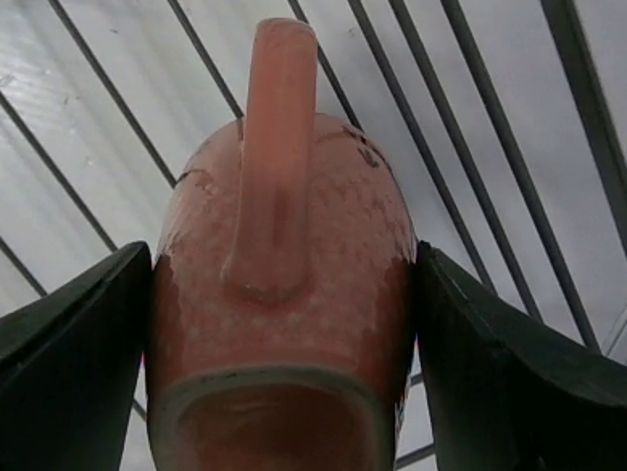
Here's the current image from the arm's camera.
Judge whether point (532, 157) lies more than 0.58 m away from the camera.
No
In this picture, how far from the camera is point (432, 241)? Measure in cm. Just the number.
24.3
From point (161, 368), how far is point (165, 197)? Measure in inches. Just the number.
5.0
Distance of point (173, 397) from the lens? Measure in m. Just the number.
0.106
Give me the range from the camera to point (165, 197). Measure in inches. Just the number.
8.9
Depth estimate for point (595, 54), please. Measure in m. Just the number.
0.217
